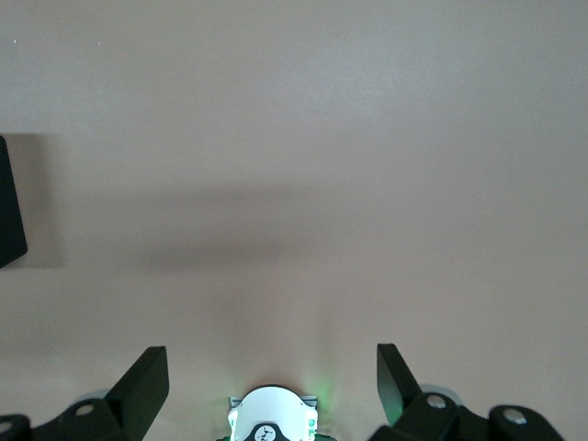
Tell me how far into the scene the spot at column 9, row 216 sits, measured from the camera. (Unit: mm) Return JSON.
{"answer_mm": 618}
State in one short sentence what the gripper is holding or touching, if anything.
The gripper doesn't appear to be holding or touching anything.
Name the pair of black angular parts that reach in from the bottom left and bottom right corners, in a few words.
gripper fingers
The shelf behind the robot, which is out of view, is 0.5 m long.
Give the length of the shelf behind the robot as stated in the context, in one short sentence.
The shelf behind the robot is 0.5 m long.
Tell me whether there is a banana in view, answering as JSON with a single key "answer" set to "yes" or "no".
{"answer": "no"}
